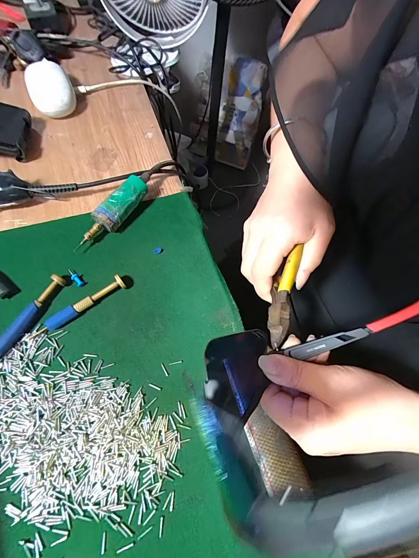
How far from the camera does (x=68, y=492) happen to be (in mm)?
204

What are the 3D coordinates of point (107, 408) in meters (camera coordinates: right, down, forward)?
(-0.086, 0.110, 0.226)

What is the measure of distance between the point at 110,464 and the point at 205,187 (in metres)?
1.25

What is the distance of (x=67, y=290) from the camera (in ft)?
0.89

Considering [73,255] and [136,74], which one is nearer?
[73,255]

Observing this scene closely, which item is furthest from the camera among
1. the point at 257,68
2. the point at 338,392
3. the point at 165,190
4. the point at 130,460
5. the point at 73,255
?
the point at 257,68

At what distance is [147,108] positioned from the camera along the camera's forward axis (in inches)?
15.42

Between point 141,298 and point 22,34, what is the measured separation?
0.44 m

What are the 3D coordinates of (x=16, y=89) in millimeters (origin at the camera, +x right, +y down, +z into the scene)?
(-285, -282, 397)

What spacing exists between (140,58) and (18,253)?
355 millimetres

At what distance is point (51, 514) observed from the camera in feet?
0.65

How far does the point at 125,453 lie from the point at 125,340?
0.09 meters

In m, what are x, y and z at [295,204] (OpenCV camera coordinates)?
(0.068, -0.060, 0.214)

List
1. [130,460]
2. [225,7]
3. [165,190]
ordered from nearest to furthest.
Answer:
[130,460] < [165,190] < [225,7]

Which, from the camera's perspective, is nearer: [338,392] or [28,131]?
[338,392]

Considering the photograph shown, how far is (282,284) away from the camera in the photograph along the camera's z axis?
0.22 metres

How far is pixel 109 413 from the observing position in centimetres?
22.5

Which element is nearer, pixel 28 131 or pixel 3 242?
pixel 3 242

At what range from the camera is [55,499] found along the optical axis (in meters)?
0.20

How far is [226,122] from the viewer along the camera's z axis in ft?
4.25

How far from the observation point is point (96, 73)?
416 mm

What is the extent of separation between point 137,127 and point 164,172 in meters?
0.10
